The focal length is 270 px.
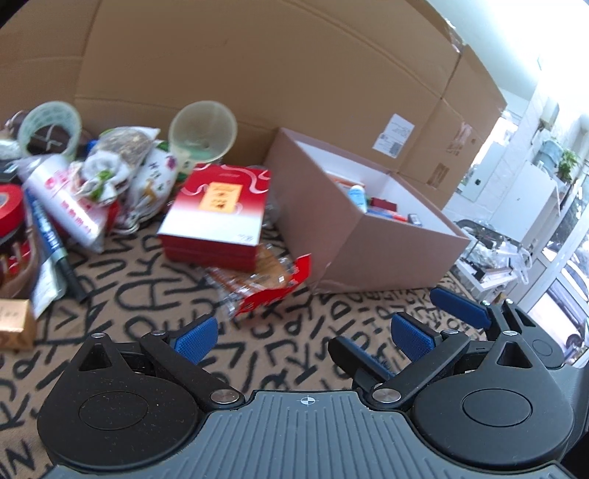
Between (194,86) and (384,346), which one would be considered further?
(194,86)

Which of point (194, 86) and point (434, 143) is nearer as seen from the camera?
point (194, 86)

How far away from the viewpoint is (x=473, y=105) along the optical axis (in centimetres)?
56.7

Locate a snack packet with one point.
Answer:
(265, 287)

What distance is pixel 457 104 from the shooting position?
21.25 inches

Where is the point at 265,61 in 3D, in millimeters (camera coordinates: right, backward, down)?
(-61, -344, -287)

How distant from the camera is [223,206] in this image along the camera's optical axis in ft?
0.937

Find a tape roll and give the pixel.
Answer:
(50, 123)

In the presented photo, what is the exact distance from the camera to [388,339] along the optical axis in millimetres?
315

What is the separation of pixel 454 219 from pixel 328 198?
0.871 meters

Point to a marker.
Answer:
(55, 254)

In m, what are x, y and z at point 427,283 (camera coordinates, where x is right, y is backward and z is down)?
(0.221, -0.463, 0.061)

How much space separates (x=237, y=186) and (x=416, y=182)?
53.6 centimetres

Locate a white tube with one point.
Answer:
(63, 199)

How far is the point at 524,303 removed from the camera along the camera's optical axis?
1800 millimetres

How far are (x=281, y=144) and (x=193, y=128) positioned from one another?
145 millimetres

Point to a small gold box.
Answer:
(15, 324)

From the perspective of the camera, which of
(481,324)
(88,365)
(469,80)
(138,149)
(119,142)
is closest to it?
(88,365)

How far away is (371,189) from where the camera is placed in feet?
2.010

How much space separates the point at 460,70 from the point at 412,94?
17.5 cm

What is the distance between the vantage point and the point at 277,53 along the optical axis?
1.120 ft

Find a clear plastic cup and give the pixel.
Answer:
[203,129]

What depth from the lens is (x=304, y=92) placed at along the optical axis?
0.406 m
